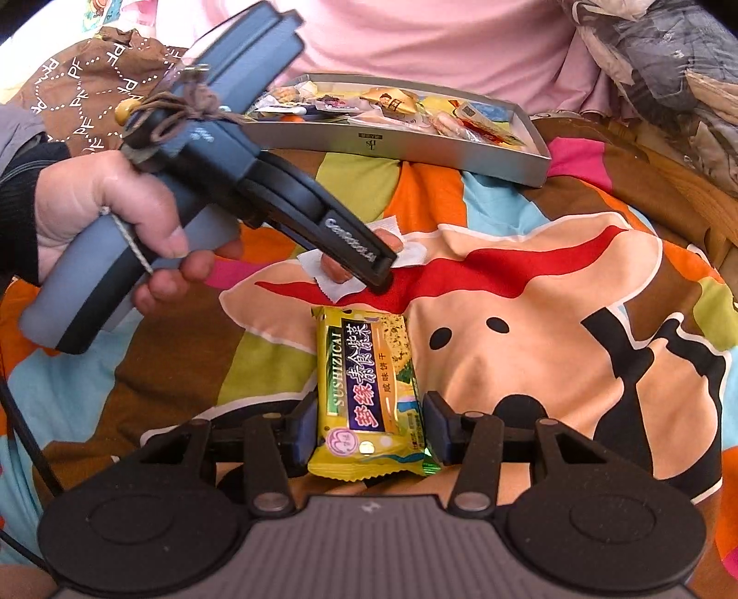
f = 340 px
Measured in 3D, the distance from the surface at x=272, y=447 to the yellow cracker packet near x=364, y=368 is 70 mm.
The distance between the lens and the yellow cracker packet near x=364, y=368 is 142 mm.
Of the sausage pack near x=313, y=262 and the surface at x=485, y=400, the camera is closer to the surface at x=485, y=400.
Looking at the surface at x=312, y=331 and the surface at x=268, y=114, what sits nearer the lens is the surface at x=312, y=331.
